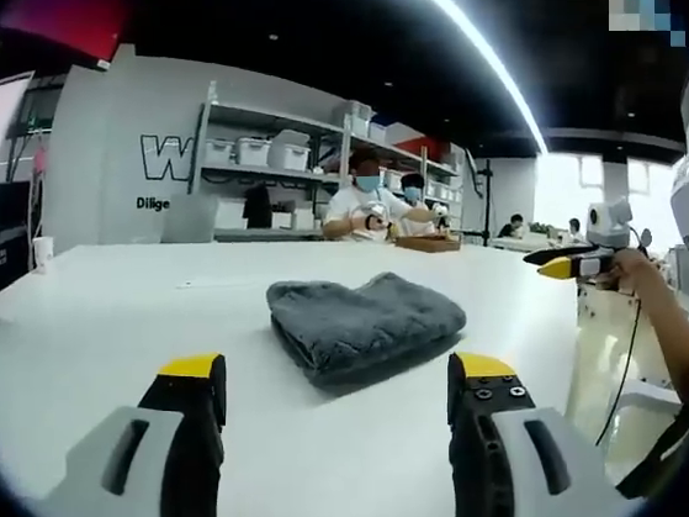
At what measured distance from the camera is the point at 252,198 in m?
2.494

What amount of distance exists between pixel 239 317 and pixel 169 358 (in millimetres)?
144

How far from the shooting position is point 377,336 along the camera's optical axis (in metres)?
0.253

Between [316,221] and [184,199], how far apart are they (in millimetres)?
1555

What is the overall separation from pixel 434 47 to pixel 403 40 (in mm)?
374

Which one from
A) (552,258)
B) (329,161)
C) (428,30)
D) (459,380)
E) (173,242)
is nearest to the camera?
(459,380)

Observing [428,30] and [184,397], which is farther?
[428,30]

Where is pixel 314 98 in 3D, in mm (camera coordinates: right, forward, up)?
(-380, 2994, 2126)

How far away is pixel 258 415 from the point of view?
0.179m

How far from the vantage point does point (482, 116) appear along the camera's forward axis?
356.5 centimetres

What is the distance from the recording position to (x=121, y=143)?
64.89 inches

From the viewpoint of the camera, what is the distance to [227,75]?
2.207 m

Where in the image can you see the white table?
[96,317]

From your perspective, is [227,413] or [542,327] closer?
[227,413]

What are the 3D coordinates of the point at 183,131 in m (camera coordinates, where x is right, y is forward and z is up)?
(-1.660, 2.077, 1.288)

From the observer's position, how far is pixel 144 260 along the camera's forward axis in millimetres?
599

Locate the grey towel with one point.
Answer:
(365, 325)

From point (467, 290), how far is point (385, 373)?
1.401 ft

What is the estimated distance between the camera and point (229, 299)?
1.399ft
